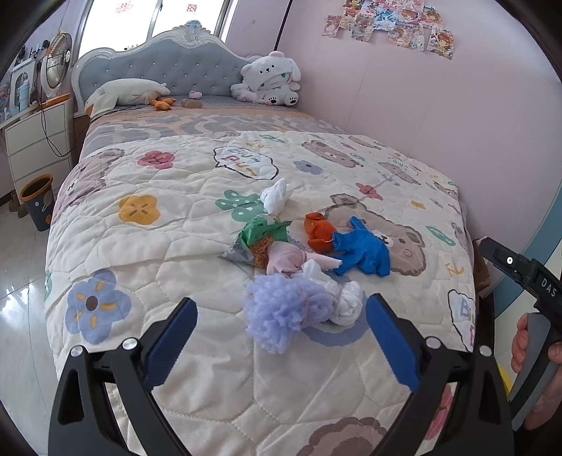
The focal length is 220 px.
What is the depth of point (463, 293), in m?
0.306
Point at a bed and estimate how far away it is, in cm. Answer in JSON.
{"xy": [147, 245], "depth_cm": 20.8}
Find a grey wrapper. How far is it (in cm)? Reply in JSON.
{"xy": [239, 253], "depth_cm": 22.9}
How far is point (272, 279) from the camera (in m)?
0.156
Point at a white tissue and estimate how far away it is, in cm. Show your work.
Pixel: (276, 196)
Endpoints: (269, 187), (283, 208)
Span in pixels = √((283 - 269)² + (208 - 187)²) = 25 px
Real span ≈ 3.8 cm
Distance = focal length · real span / span in pixels = 220 · 3.8 / 25 = 33.4 cm
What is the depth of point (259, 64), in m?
1.519
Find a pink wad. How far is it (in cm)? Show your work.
Pixel: (288, 259)
Endpoints: (268, 257), (341, 262)
Span in pixels = √((341 - 268)² + (262 - 257)²) = 73 px
Real span ≈ 7.4 cm
Distance = focal length · real span / span in pixels = 220 · 7.4 / 73 = 22.3 cm
